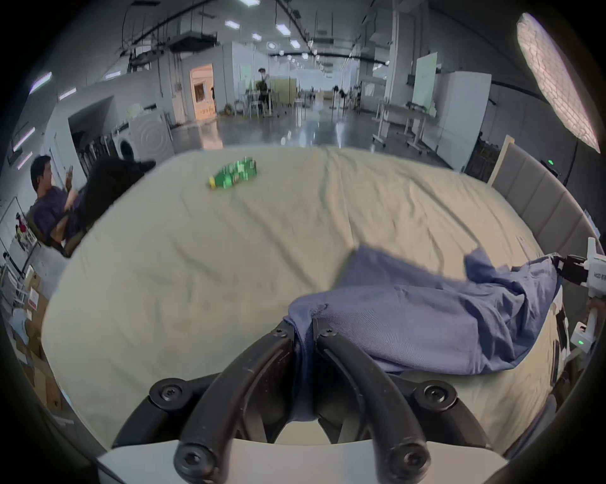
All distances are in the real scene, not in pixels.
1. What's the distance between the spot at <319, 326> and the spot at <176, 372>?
My estimate is 9.3 inches.
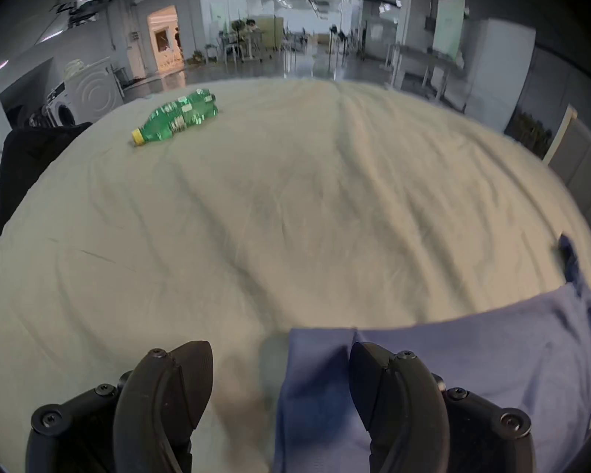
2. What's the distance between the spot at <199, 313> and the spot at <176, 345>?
My estimate is 1.0 inches.
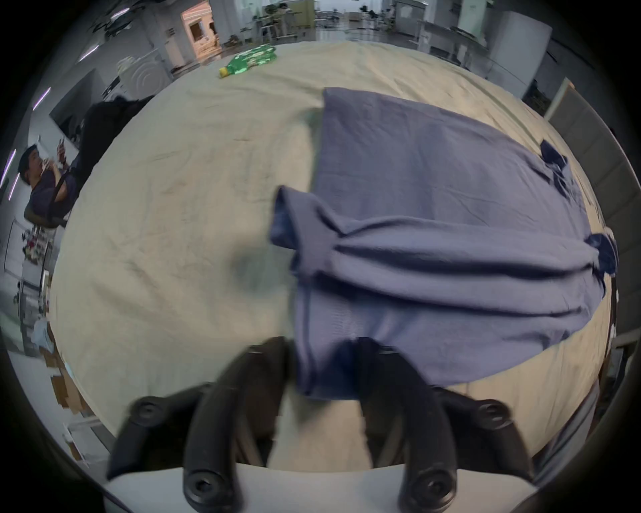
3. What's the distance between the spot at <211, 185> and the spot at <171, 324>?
My estimate is 5.2 inches.
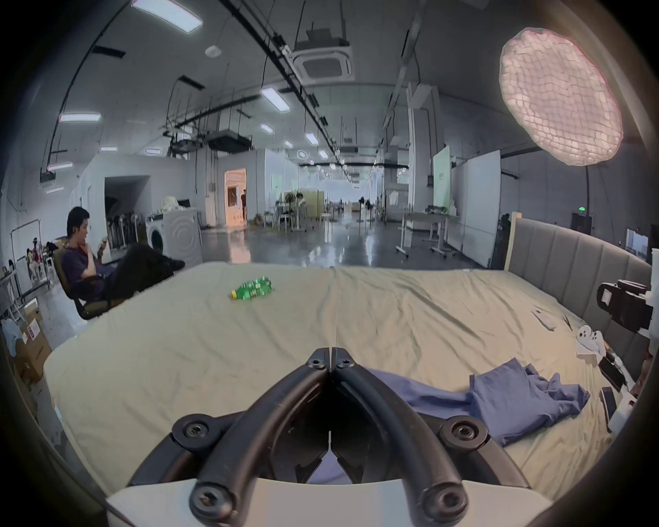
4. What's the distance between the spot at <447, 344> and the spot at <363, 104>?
My estimate is 308.8 inches.
